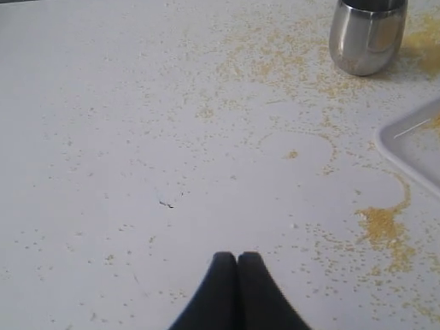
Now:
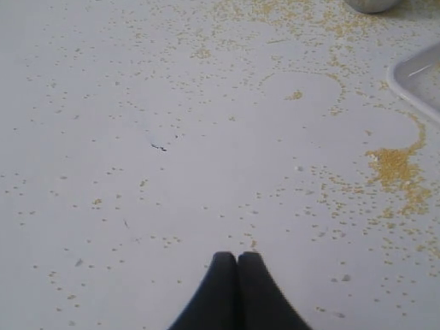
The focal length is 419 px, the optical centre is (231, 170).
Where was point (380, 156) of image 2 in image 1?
[368, 214]
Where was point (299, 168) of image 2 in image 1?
[295, 226]
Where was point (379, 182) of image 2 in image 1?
[368, 240]
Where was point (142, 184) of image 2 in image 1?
[150, 240]
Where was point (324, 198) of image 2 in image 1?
[317, 255]
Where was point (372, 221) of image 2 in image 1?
[361, 279]
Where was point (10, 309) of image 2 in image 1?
out of view
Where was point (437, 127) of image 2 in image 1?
[421, 188]
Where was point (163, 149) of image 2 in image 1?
[170, 206]
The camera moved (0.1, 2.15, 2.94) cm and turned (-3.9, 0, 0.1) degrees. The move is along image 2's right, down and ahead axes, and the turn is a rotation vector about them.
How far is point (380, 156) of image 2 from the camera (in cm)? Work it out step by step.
In image 1: (368, 214)
Lens distortion: small
Corrected for the turn = (368, 214) rotated by (3.9, 0, -0.1) degrees = (367, 185)
Disparity in y = 185 − 156 = 29 px
Pixels from centre = 185 − 170 = 15 px
Depth = (focal length × move down − pixels from centre × move ahead) / disparity = (419 × 2.15 − 15 × 2.94) / 29 = (900.85 − 44.1) / 29 = 856.75 / 29 = 29.5 cm
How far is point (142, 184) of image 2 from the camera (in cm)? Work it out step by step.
In image 1: (150, 240)
Lens distortion: small
Corrected for the turn = (150, 240) rotated by (3.9, 0, -0.1) degrees = (151, 211)
Disparity in y = 211 − 184 = 27 px
Pixels from centre = 211 − 170 = 41 px
Depth = (focal length × move down − pixels from centre × move ahead) / disparity = (419 × 2.15 − 41 × 2.94) / 27 = (900.85 − 120.54) / 27 = 780.31 / 27 = 28.9 cm
